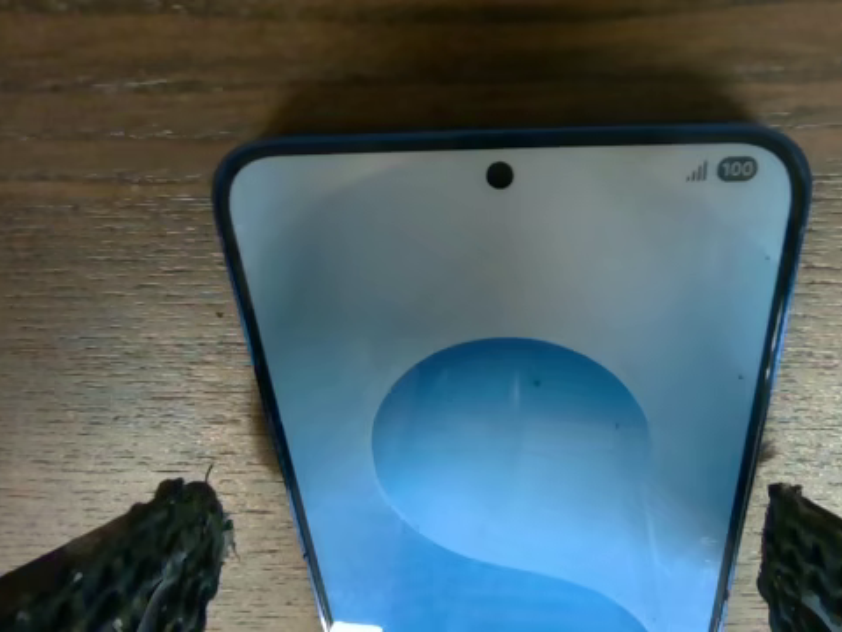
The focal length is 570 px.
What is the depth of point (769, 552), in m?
0.095
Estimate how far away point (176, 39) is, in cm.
7.5
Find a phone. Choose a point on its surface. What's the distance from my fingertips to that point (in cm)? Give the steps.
Where the fingertips would meet: at (498, 519), depth ≈ 9.5 cm
Phone: at (513, 288), depth ≈ 7.9 cm
Ahead = object depth - fingertip depth = 7.9 - 9.5 = -1.6 cm
Right of the fingertips ≈ 0.2 cm
Down from the fingertips ≈ -3.8 cm
Distance = sqrt(ahead^2 + right^2 + down^2) = sqrt((-1.6)^2 + 0.2^2 + (-3.8)^2) = 4.1 cm
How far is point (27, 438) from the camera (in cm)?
10.6
